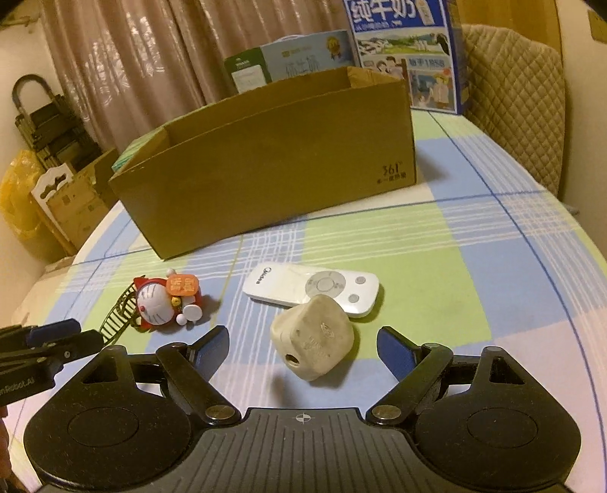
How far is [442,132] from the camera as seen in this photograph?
0.407 meters

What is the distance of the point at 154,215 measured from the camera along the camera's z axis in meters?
0.294

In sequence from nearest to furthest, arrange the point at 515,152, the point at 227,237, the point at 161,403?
the point at 161,403
the point at 227,237
the point at 515,152

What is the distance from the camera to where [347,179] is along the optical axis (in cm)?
30.0

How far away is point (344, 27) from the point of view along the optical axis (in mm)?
1049

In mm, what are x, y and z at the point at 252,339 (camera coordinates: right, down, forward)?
(-41, 62, 221)

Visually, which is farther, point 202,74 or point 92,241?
point 202,74

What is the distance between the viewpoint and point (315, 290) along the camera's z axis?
221 millimetres

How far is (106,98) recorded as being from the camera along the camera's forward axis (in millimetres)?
1260

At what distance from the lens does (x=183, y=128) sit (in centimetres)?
41.5

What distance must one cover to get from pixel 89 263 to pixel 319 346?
472mm

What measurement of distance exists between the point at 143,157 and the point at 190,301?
0.764ft

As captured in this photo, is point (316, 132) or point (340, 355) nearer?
point (340, 355)

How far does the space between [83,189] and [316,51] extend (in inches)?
43.64

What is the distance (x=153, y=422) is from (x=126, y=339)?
0.263 m

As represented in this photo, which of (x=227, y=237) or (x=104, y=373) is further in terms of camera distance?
(x=227, y=237)

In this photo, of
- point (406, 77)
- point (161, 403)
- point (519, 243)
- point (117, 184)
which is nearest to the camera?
point (161, 403)

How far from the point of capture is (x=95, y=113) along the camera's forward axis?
1338 millimetres

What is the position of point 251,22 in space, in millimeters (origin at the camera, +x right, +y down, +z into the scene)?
(-264, -1223, 1042)

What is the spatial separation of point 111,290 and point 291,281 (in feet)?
0.902

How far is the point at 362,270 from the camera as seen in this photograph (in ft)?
0.801

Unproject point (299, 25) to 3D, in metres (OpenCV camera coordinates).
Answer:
(-0.018, -1.146, 1.020)

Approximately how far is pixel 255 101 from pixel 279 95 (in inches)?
1.61
